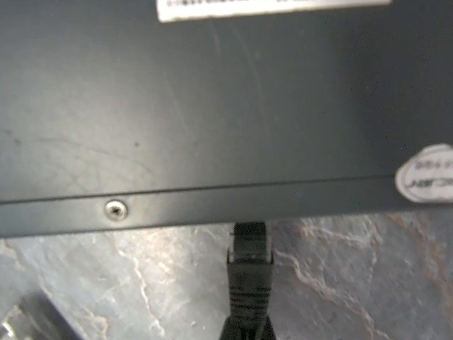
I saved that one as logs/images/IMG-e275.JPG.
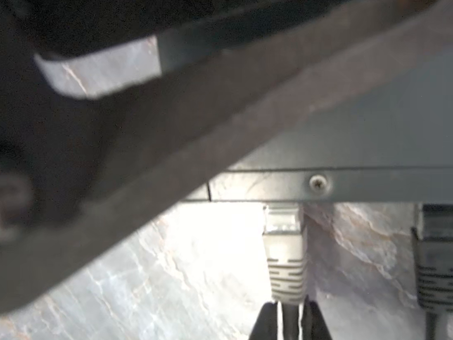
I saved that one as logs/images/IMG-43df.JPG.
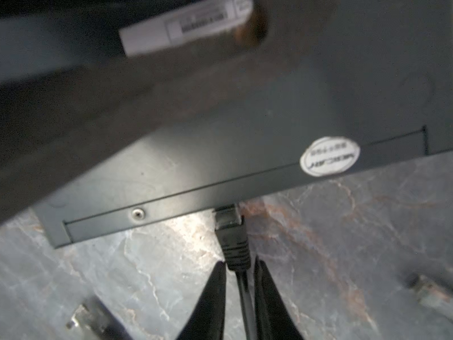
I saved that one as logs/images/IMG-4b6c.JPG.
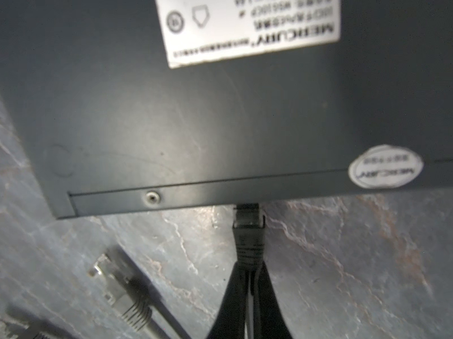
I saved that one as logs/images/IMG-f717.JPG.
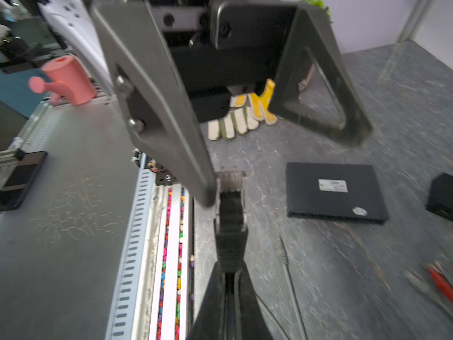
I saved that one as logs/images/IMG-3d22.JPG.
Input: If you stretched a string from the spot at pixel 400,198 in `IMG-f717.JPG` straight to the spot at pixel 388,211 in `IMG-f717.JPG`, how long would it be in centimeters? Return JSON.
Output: {"answer_cm": 0.8}
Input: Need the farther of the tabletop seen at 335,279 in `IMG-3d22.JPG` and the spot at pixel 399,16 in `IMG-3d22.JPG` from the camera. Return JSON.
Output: {"answer": "spot at pixel 399,16 in `IMG-3d22.JPG`"}
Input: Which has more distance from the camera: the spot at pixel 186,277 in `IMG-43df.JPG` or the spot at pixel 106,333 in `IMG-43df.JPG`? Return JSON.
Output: {"answer": "spot at pixel 106,333 in `IMG-43df.JPG`"}
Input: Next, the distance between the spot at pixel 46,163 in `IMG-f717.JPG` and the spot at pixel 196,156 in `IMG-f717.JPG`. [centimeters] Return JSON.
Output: {"answer_cm": 5.4}
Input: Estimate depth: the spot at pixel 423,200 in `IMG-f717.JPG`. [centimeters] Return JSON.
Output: {"answer_cm": 7.4}
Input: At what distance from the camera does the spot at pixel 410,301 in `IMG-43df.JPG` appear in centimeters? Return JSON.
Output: {"answer_cm": 8.7}
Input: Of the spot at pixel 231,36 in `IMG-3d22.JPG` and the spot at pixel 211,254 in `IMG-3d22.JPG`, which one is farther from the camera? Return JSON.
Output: {"answer": "spot at pixel 211,254 in `IMG-3d22.JPG`"}
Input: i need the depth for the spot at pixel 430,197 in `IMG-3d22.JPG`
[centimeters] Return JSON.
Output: {"answer_cm": 33.4}
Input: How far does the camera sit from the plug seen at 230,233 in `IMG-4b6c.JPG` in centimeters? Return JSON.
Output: {"answer_cm": 8.3}
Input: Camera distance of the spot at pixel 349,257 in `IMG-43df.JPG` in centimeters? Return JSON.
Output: {"answer_cm": 9.4}
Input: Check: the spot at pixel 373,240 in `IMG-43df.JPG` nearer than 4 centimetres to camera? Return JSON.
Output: {"answer": false}
